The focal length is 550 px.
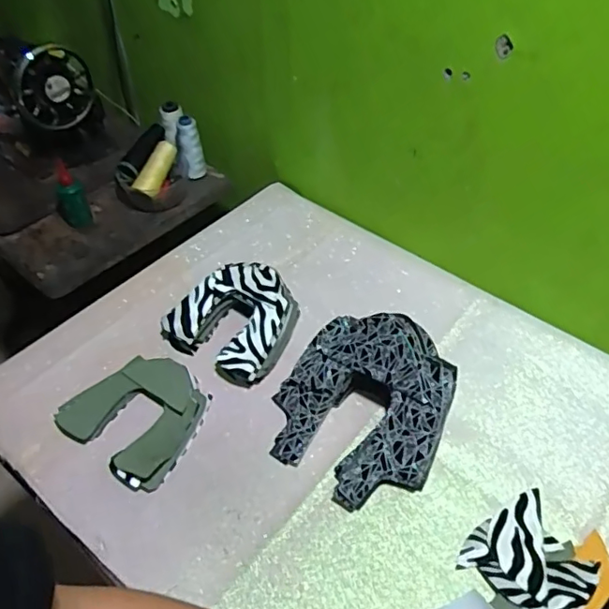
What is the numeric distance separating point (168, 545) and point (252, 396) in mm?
202

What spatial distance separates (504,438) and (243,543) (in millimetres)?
325

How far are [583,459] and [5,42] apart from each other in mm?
1071

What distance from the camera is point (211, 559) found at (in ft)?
1.869

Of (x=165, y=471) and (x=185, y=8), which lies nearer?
(x=165, y=471)

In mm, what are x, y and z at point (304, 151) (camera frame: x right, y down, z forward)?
(-1, -269, 970)

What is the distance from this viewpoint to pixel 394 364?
0.637m

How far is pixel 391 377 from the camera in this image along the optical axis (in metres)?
0.638

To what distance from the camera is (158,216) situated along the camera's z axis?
0.960 meters

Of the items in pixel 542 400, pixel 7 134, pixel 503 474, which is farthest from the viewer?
pixel 7 134

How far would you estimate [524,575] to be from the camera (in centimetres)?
54.0

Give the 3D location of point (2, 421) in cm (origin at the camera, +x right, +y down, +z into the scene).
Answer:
(-37.1, 14.3, 67.8)

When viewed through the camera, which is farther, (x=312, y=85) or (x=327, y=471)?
(x=312, y=85)

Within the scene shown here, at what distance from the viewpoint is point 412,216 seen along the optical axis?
881mm

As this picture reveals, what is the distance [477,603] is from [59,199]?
847 mm

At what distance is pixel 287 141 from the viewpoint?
97.5cm

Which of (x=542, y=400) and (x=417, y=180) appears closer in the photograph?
(x=542, y=400)

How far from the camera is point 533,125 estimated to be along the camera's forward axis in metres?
0.637

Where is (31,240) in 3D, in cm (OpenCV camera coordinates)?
(-44.7, -10.5, 90.5)

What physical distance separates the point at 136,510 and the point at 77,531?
0.201ft

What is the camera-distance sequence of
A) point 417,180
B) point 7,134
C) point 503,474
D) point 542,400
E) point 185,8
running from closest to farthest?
1. point 503,474
2. point 542,400
3. point 417,180
4. point 185,8
5. point 7,134

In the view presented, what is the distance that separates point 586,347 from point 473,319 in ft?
0.494

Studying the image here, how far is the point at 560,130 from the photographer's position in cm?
61.9
